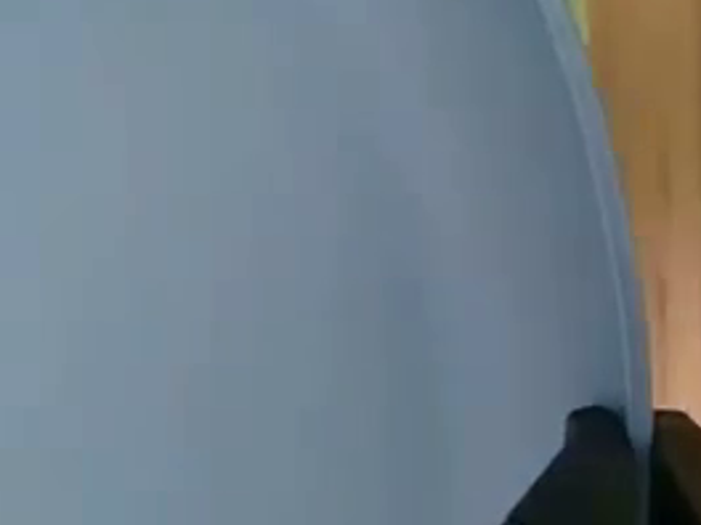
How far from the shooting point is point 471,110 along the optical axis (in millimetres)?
120

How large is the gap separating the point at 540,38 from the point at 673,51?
0.154 feet

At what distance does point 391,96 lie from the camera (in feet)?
0.422

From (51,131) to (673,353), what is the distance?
11.6 centimetres

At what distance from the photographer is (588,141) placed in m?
0.104

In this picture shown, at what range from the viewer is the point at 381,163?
133 millimetres

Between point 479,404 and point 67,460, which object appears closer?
point 479,404

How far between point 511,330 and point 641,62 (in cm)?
5.6

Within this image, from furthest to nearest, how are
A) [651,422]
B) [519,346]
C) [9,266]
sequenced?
[9,266], [519,346], [651,422]

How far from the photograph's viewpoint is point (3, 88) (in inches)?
6.18

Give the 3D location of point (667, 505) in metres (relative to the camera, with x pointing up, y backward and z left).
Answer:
(-0.024, -0.079, -0.031)

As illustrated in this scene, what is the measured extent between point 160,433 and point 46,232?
3.9 cm

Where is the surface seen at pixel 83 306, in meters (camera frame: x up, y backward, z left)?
(-0.008, -0.159, 0.043)

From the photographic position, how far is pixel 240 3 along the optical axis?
138 mm

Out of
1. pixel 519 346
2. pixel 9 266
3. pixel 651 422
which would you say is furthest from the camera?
pixel 9 266

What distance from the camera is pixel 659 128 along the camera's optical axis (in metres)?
0.146

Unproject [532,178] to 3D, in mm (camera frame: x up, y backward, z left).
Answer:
(11, -115, -25)

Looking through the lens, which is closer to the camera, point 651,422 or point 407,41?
point 651,422

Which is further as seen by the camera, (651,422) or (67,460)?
(67,460)

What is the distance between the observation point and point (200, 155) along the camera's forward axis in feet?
0.480

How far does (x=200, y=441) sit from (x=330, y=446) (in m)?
0.024

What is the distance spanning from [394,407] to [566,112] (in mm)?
57

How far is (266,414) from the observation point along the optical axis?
0.489 ft
